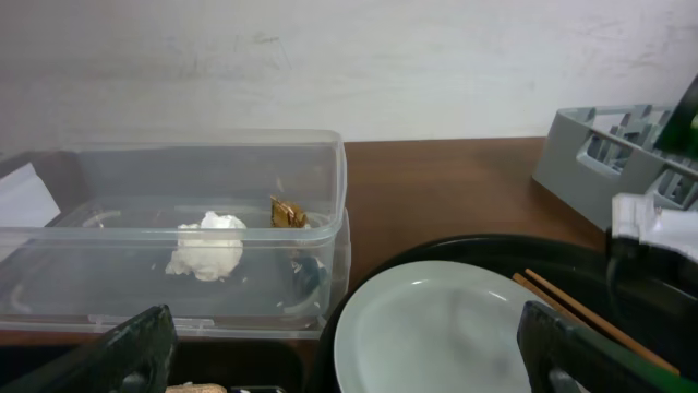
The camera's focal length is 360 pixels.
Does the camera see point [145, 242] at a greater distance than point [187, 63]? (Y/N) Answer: N
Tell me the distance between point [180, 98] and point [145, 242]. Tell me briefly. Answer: In the real scene, point [180, 98] and point [145, 242] are separated by 396 millimetres, point to point.
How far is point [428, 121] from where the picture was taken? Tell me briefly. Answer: From where the picture was taken, point [428, 121] is about 630 millimetres away.
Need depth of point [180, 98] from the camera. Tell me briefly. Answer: From the viewpoint of this photo, point [180, 98] is 559 millimetres away.
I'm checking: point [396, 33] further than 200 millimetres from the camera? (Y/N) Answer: Y
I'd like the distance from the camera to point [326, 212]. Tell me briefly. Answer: Point [326, 212] lies at roughly 427 millimetres from the camera.
